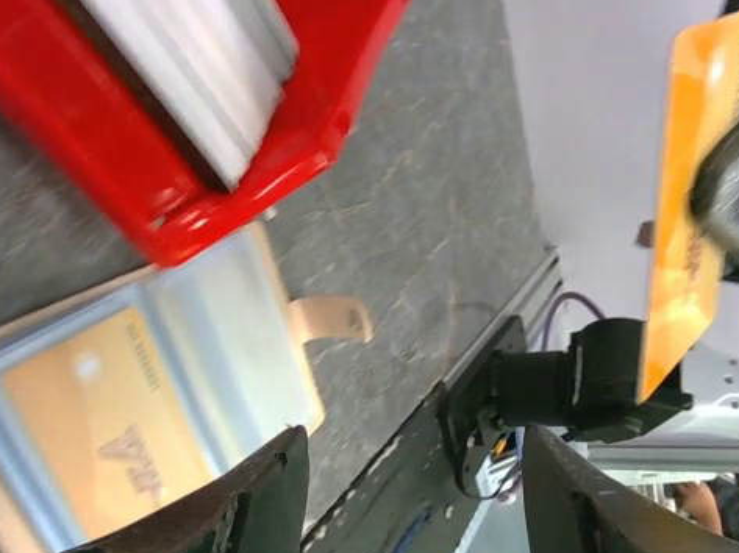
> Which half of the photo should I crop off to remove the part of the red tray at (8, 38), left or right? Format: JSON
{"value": "left"}
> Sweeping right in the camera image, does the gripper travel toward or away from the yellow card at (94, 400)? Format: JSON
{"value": "away from"}
